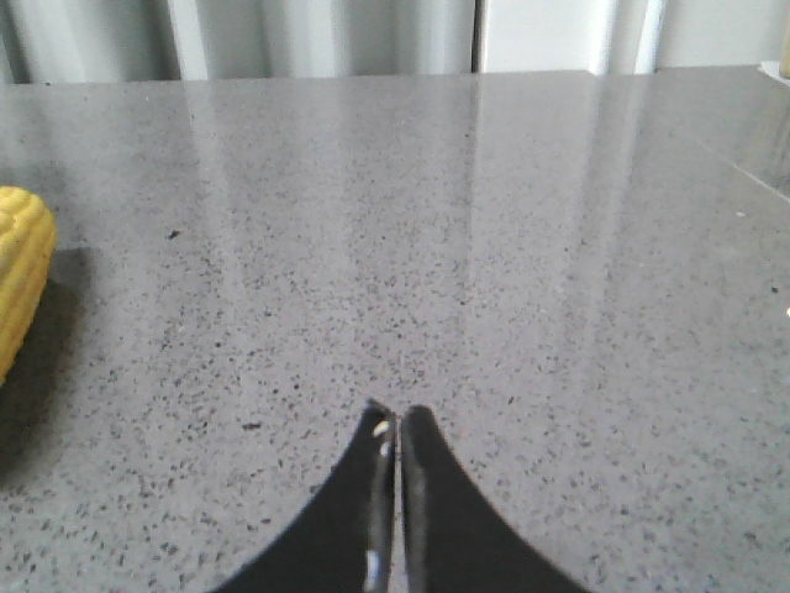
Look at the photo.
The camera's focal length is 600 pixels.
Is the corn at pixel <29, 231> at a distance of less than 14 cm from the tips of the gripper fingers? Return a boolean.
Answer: False
